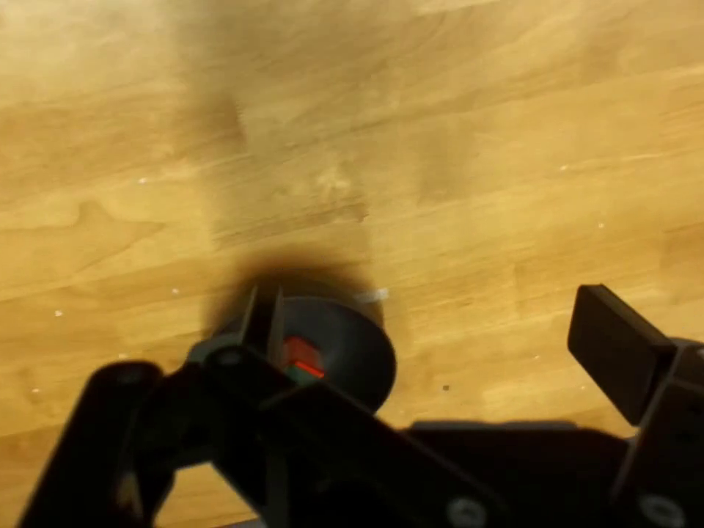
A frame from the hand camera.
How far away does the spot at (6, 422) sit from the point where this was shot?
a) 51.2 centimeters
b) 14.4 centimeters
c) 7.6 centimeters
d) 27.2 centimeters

a) 51.2 centimeters

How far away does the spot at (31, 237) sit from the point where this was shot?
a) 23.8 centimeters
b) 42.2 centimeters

b) 42.2 centimeters

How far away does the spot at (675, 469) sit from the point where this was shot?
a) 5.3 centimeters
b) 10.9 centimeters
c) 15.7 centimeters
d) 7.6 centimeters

d) 7.6 centimeters

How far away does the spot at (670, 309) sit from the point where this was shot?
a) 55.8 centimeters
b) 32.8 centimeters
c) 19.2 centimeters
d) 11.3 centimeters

a) 55.8 centimeters

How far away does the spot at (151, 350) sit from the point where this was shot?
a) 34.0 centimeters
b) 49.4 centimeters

b) 49.4 centimeters

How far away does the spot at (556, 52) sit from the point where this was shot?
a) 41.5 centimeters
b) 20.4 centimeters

a) 41.5 centimeters

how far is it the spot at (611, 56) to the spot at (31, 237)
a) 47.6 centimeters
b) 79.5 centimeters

a) 47.6 centimeters

